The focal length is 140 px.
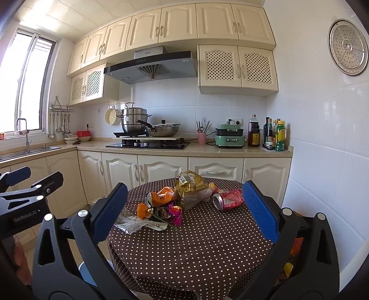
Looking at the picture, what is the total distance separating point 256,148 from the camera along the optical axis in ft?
3.489

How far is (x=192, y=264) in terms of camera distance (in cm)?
20.4

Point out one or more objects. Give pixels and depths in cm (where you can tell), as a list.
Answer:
- orange can (161, 196): 45.9 cm
- red can (228, 199): 39.5 cm
- magenta wrapper (175, 214): 35.9 cm
- clear plastic bag (129, 222)
- gold foil bag (191, 185): 41.7 cm
- white tiled wall (322, 161)

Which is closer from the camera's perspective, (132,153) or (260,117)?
(132,153)

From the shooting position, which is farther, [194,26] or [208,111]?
[208,111]

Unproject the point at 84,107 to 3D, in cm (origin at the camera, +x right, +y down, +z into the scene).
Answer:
(-157.6, -54.6, 176.2)

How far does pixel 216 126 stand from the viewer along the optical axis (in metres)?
1.494

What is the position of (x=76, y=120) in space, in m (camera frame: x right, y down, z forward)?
(-1.658, -0.328, 1.666)

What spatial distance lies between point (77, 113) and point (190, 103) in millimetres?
1707

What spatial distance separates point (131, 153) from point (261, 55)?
4.873 feet

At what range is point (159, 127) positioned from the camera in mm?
1204

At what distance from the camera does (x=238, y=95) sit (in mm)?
1422

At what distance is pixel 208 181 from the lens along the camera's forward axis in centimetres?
66.6

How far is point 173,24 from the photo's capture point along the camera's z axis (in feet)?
3.387

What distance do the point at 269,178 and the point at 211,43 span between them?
1276 mm

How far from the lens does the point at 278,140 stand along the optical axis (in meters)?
0.921

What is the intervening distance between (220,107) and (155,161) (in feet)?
2.959

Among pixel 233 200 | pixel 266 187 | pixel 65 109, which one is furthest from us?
pixel 65 109
